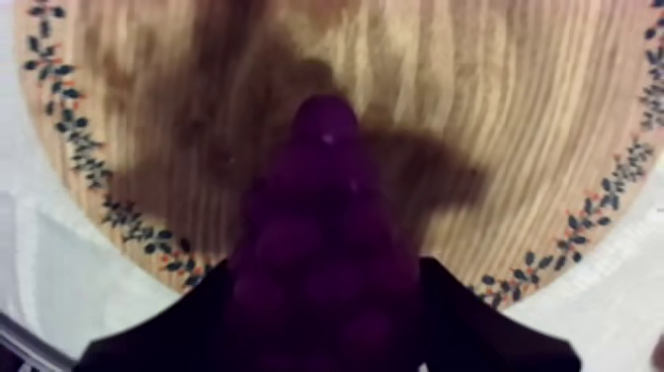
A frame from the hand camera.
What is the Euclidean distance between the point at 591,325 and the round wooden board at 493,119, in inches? 6.5
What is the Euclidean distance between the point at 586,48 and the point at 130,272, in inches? 9.4
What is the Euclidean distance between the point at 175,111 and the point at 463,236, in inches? 5.2
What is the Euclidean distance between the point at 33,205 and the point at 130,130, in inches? 3.5
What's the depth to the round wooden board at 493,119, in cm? 14.2
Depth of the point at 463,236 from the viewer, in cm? 16.2
